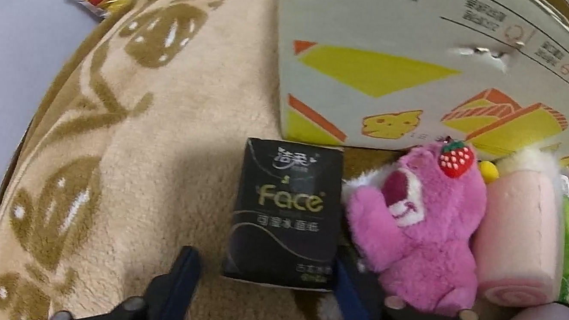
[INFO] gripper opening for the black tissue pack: 44 millimetres
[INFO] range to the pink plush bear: 96 millimetres
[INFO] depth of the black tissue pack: 109 millimetres
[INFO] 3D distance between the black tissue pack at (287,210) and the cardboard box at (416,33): 82 millimetres
